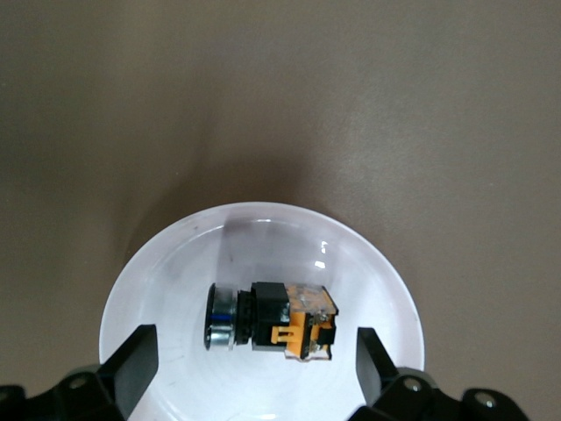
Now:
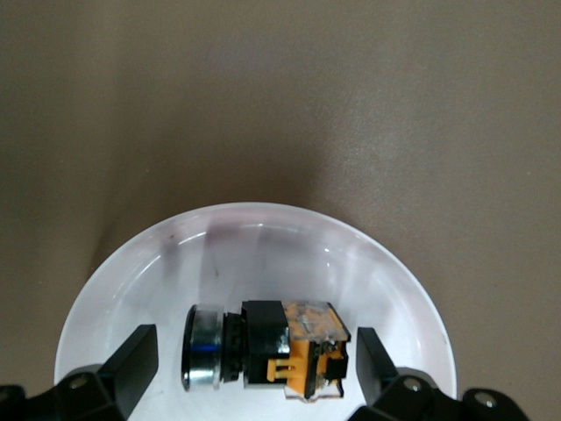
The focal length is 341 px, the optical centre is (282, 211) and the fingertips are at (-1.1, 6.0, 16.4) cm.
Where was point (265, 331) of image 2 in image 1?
[271, 305]
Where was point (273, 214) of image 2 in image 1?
[278, 212]
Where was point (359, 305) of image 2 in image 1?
[347, 288]
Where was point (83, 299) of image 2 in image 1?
[123, 279]
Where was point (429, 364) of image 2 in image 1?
[404, 340]
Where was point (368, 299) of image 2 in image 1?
[355, 284]
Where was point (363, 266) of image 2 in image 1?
[351, 256]
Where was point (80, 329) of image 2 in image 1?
[120, 302]
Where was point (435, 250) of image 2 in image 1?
[412, 246]
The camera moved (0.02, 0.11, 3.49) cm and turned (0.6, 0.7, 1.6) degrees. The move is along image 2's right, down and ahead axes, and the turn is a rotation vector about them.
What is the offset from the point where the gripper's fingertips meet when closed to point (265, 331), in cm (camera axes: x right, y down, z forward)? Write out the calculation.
Same point in image 1: (271, 305)
Lens distortion: small
Without the rotation = (271, 305) rotated by (-0.6, -0.7, -1.6) degrees = (269, 309)
Shift in y = 309 - 331 = -22 px
Pixels from centre = 309 - 211 = 98 px
Depth = (focal length × move down - pixels from centre × move ahead) / shift = (341 × 0.11 - 98 × 3.49) / (-22) = (37.51 - 342.02) / (-22) = -304.51 / (-22) = 13.8 cm
Right of the camera = (x - centre x) × depth / focal length = (265 - 282) × 13.8 / 341 = -0.7 cm
Down from the camera = (y - centre y) × depth / focal length = (331 - 211) × 13.8 / 341 = 4.9 cm
Offset = (right, down, depth) - fingertips = (-0.7, 4.9, 13.8) - (-1.1, 6.0, 16.4) = (0.4, -1.1, -2.6) cm
Is that point where the fingertips would close? maybe
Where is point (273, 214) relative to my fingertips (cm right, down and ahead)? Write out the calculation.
Same point in image 1: (278, 212)
Lens distortion: small
Without the rotation = (278, 212) rotated by (-0.6, -0.7, -1.6) degrees = (274, 216)
Shift in y = 216 - 214 = 2 px, too small to triangulate
Depth by eye ≈ 14.8 cm
Right of the camera = (x - centre x) × depth / focal length = (273 - 282) × 14.8 / 341 = -0.4 cm
Down from the camera = (y - centre y) × depth / focal length = (214 - 211) × 14.8 / 341 = 0.1 cm
Offset = (right, down, depth) - fingertips = (-0.4, 0.1, 14.8) - (-1.1, 6.0, 16.4) = (0.7, -5.9, -1.6) cm
Is that point where the fingertips would close? no
